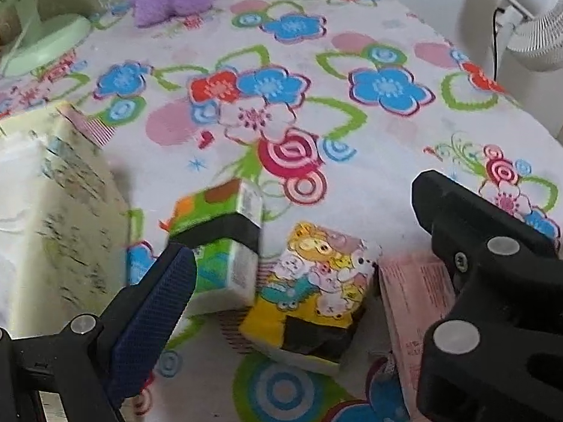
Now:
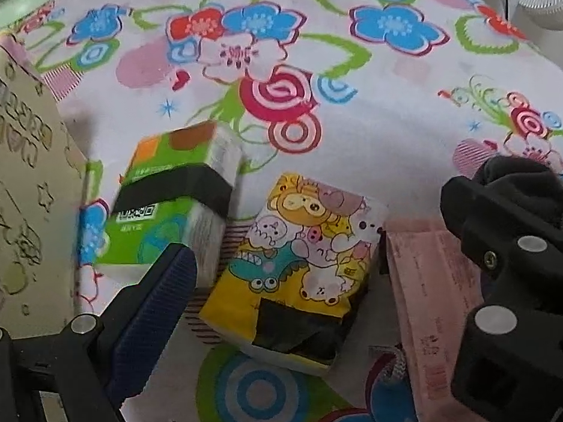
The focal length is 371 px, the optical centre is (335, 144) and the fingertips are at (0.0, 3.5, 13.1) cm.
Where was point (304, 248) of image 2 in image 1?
[317, 278]
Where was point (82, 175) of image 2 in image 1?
[127, 221]
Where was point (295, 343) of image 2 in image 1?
[313, 347]
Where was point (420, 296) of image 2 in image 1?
[405, 313]
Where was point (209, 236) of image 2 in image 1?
[247, 267]
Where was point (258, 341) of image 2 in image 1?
[285, 346]
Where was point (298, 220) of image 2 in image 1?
[312, 257]
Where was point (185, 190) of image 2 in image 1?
[224, 233]
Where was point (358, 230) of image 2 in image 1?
[357, 264]
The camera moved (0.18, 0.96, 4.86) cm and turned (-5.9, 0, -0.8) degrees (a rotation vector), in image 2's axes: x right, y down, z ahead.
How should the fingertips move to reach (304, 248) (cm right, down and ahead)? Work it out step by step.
Match in image 1: (317, 278)
Lens distortion: small
Without the rotation = (317, 278) rotated by (5.9, 0, 0.8) degrees = (316, 236)
Disparity in x = 316 − 304 = 12 px
Pixels from centre = 316 − 335 = -19 px
Depth = (focal length × move right − pixels from centre × move ahead) ÷ disparity = (371 × 0.18 − (-19) × 4.86) ÷ 12 = (66.78 − (-92.34)) ÷ 12 = 159.12 ÷ 12 = 13.3 cm
Right of the camera = (x − centre x) × depth ÷ focal length = (304 − 335) × 13.3 ÷ 371 = -1.1 cm
Down from the camera = (y − centre y) × depth ÷ focal length = (248 − 144) × 13.3 ÷ 371 = 3.7 cm
Offset = (right, down, depth) − fingertips = (-1.1, 3.7, 13.3) − (0.0, 3.5, 13.1) = (-1.1, 0.2, 0.2) cm
If I closed now, would that point be between the fingertips? yes
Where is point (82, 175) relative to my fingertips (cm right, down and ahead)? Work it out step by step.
Match in image 1: (127, 221)
Lens distortion: too large to triangulate
Depth ≈ 17.3 cm
Right of the camera ≈ -14.3 cm
Down from the camera ≈ 1.7 cm
Offset = (right, down, depth) − fingertips = (-14.3, 1.7, 17.3) − (0.0, 3.5, 13.1) = (-14.3, -1.8, 4.2) cm
If I closed now, would that point be between the fingertips? no
